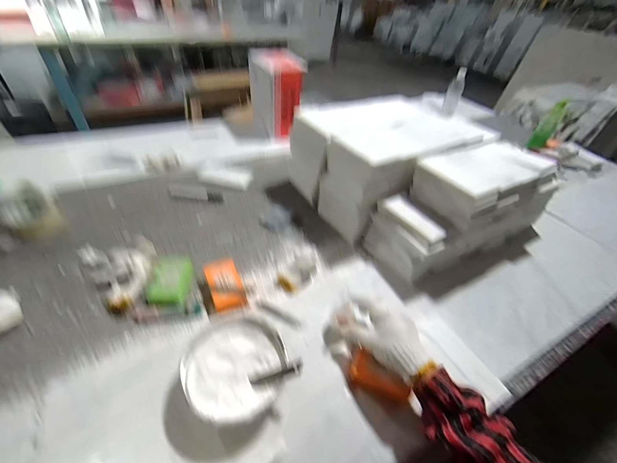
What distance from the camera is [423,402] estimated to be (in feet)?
1.221

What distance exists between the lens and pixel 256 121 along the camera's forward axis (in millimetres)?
1146

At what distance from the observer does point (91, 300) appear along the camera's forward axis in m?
0.527

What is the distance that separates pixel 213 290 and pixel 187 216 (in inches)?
10.83

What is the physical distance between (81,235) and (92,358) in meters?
0.315

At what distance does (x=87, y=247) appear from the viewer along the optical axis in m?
0.612

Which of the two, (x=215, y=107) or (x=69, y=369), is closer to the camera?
(x=69, y=369)

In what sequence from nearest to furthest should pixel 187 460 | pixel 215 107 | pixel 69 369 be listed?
pixel 187 460, pixel 69 369, pixel 215 107

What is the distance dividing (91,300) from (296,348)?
1.293 feet

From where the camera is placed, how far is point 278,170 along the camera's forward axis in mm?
899

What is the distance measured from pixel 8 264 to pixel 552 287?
1.178 meters

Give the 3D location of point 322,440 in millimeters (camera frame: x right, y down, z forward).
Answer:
(19, 292, 391)

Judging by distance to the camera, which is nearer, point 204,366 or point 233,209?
point 204,366

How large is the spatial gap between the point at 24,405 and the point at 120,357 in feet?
0.392

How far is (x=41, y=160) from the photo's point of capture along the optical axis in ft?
2.896

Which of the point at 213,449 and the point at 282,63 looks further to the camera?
the point at 282,63

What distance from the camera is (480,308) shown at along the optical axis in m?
0.593

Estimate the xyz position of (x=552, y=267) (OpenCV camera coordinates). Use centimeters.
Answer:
(59.7, 8.7, 68.6)

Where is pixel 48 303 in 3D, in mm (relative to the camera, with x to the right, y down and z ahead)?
(-474, 132, 512)

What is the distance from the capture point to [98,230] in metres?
0.655

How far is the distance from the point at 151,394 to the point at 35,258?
0.421 m

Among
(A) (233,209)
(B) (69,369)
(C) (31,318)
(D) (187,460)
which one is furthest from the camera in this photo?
(A) (233,209)

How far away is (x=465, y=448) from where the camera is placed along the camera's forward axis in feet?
1.036
